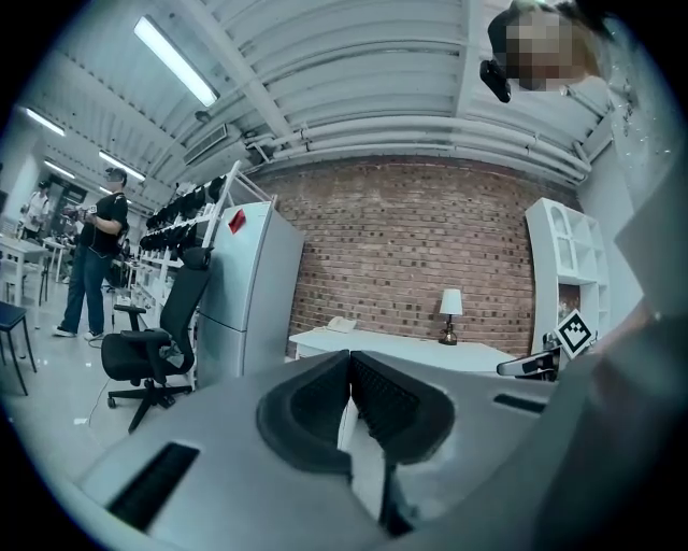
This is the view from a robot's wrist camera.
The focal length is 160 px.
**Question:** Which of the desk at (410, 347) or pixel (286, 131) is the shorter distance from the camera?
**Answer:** It looks like the desk at (410, 347) is nearer.

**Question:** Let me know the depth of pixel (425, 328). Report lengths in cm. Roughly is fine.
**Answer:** Looks like 112 centimeters.

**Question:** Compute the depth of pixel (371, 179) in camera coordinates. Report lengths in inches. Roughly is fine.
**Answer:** Roughly 59 inches.

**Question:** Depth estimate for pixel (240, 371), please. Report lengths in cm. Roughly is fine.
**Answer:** It's roughly 80 centimeters from the lens.

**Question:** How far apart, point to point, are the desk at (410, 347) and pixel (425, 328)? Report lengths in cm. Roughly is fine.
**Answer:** roughly 33 centimeters

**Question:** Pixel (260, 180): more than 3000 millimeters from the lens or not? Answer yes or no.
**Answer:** No.

